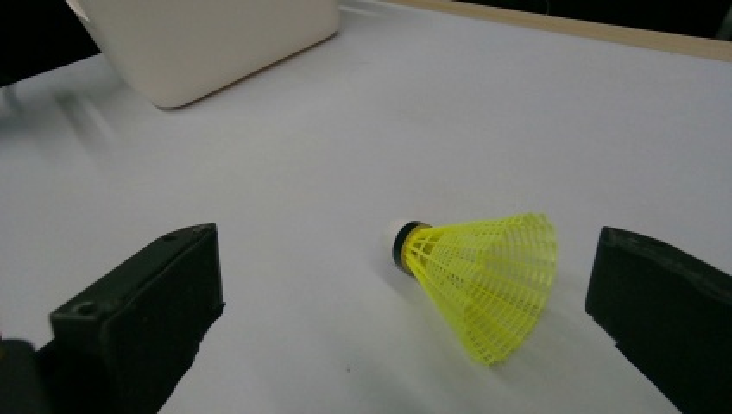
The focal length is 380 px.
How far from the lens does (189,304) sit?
7.8 cm

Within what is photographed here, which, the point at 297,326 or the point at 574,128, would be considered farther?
the point at 574,128

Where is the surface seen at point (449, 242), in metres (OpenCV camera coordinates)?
(0.035, 0.015, 0.156)

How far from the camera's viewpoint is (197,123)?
0.35 m

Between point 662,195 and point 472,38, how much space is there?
0.862 ft

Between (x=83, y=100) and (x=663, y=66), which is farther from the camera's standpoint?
(x=83, y=100)

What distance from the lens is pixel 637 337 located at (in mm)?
77

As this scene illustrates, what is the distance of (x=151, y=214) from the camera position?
0.27 meters

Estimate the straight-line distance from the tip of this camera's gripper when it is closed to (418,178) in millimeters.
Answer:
141

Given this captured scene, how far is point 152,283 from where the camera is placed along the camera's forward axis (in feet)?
0.22

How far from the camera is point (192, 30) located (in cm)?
34.3

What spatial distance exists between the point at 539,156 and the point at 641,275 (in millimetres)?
186

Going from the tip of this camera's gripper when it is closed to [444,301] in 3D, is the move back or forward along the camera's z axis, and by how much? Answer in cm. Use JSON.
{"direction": "forward", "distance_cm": 3.8}

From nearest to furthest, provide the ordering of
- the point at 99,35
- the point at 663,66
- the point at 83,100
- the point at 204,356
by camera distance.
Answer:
the point at 204,356, the point at 663,66, the point at 99,35, the point at 83,100

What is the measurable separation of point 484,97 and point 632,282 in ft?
0.85

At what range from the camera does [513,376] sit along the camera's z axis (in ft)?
0.50

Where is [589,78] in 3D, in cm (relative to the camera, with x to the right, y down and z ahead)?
(18.2, -10.4, 30.3)

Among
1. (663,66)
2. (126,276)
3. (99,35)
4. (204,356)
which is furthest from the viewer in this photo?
(99,35)

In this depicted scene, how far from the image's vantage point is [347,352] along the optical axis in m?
0.17

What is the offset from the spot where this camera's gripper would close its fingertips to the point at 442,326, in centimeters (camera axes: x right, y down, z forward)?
(2.7, 4.9, 6.1)

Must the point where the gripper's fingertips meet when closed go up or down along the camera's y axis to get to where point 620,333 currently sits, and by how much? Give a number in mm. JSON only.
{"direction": "down", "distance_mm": 21}

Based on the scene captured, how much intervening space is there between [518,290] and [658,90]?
0.21 metres

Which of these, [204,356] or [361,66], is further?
[361,66]

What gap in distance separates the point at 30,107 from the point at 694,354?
23.75 inches

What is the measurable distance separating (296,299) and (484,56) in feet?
0.98

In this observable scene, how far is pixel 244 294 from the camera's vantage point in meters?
0.20

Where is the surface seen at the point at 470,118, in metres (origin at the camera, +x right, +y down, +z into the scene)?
(0.081, -0.069, 0.290)
